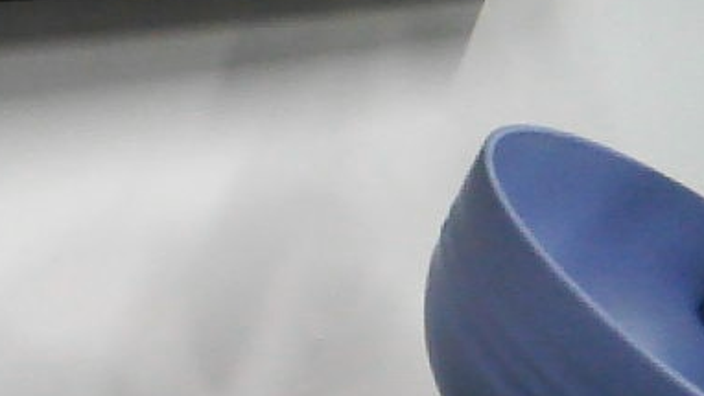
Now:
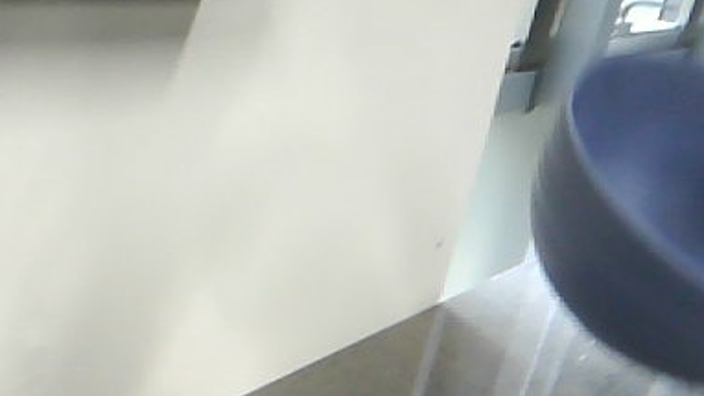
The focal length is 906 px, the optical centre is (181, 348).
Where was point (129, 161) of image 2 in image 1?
[413, 158]
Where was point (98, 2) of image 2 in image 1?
[393, 10]
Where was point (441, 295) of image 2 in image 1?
out of view
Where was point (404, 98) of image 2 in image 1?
[689, 77]
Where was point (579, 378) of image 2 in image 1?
out of view
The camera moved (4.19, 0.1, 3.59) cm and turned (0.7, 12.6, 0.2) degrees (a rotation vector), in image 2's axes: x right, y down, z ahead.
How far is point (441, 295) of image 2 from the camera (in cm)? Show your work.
In image 1: out of view, so can't triangulate
Depth: about 86.3 cm
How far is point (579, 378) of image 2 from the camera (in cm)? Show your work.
In image 1: out of view, so can't triangulate
Depth: about 73.2 cm
